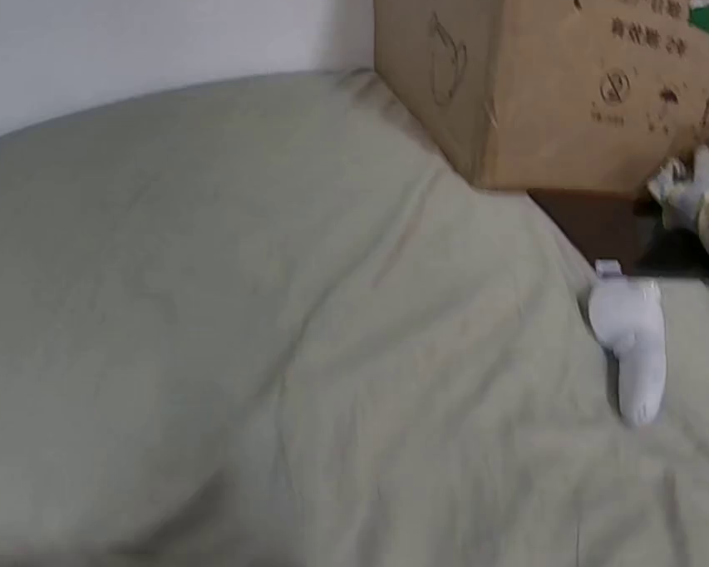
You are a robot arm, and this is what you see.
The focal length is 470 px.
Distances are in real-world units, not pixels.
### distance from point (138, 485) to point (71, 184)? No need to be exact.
49 centimeters

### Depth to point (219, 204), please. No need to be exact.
49 centimeters

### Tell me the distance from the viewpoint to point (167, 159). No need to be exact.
59 centimeters

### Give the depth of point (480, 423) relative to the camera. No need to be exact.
28 centimeters

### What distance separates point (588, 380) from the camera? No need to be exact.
31 centimeters

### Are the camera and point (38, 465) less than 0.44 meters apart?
Yes

